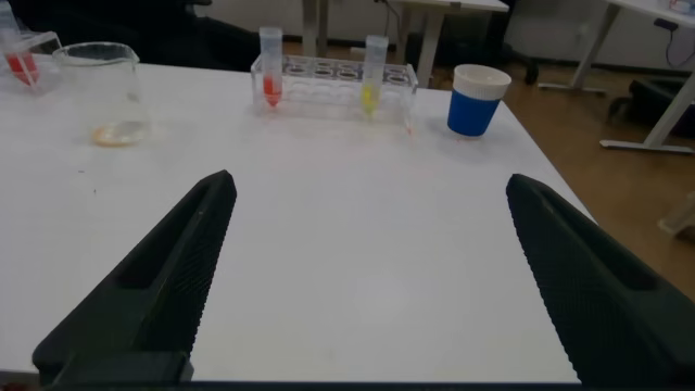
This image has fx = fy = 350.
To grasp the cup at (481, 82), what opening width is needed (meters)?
Looks like 0.064 m.
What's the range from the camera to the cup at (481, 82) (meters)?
About 0.470 m.
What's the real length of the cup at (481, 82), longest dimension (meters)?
Roughly 0.099 m at its longest.
